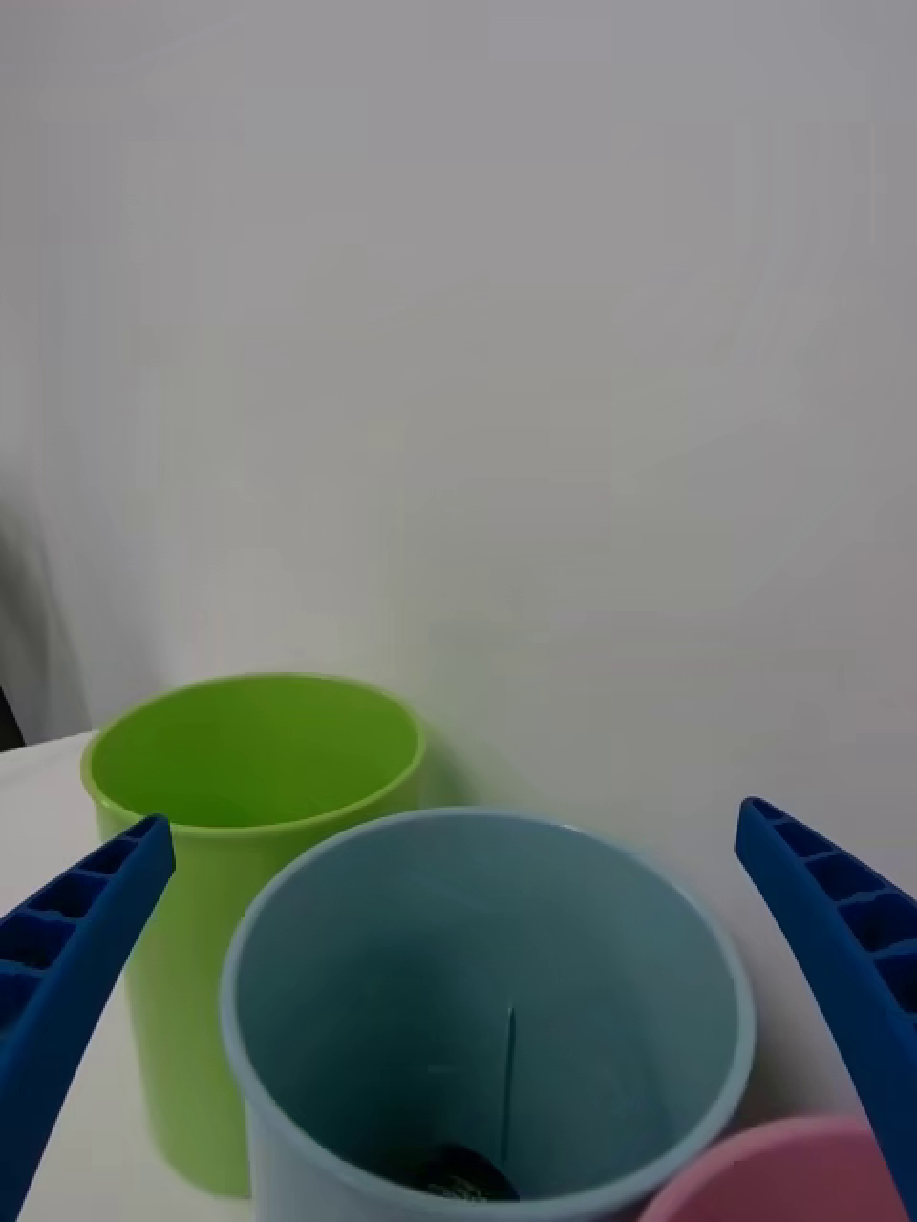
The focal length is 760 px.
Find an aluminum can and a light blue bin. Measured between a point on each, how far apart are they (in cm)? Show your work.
Aluminum can: at (461, 1169), depth ≈ 35.2 cm
Light blue bin: at (287, 1072), depth ≈ 28.8 cm
Difference across the image ≈ 11.0 cm
Depth difference = 35.2 − 28.8 = 6.4 cm
Distance = √(difference across the image² + depth difference²) = √(11.0² + 6.4²) = 12.7 cm
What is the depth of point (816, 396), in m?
0.228
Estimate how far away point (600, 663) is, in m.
0.317
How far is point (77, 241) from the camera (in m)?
0.841
